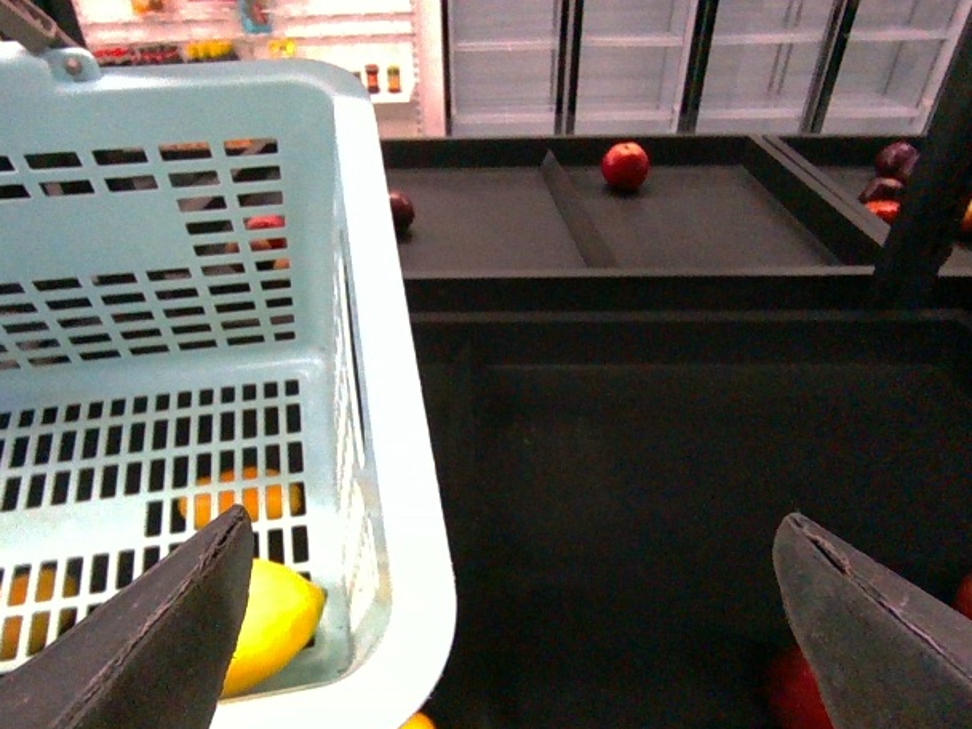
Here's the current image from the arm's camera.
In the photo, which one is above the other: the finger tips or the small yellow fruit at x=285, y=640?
The finger tips.
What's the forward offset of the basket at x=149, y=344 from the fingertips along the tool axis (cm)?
~27.7cm.
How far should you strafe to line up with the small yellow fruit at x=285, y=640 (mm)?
Left 88mm.
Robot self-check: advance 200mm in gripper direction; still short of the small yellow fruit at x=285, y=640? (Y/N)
N.
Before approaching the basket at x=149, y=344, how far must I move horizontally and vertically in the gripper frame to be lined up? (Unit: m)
Left 0.201m, then down 0.101m.
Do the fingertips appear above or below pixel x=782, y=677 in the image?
Above.
